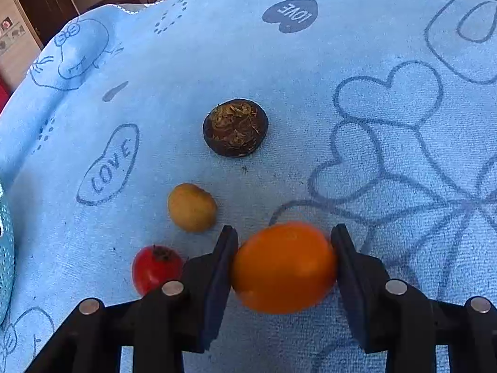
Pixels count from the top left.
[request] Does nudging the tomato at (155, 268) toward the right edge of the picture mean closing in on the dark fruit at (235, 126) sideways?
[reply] yes
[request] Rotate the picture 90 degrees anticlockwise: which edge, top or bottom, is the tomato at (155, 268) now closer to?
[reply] bottom
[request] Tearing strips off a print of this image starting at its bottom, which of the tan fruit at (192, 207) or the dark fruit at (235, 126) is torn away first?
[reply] the tan fruit
